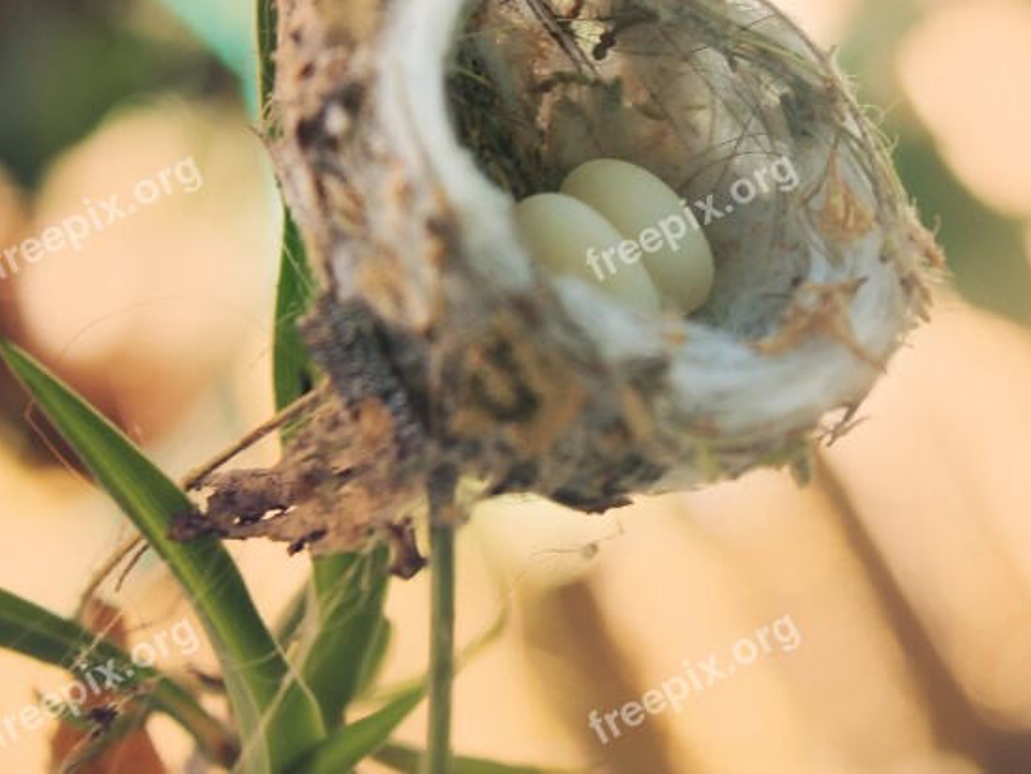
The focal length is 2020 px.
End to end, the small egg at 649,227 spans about 13 mm.
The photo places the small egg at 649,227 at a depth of 149 mm.
